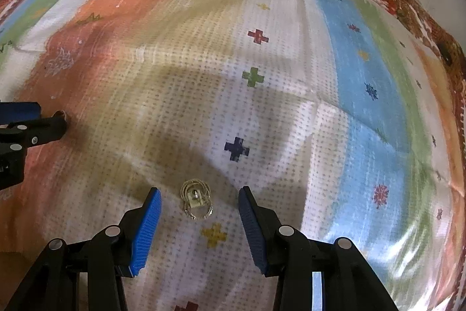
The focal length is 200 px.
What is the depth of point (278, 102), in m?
0.138
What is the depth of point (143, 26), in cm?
16.6
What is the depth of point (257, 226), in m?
0.083
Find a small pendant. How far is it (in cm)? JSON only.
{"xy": [196, 200], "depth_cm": 12.0}
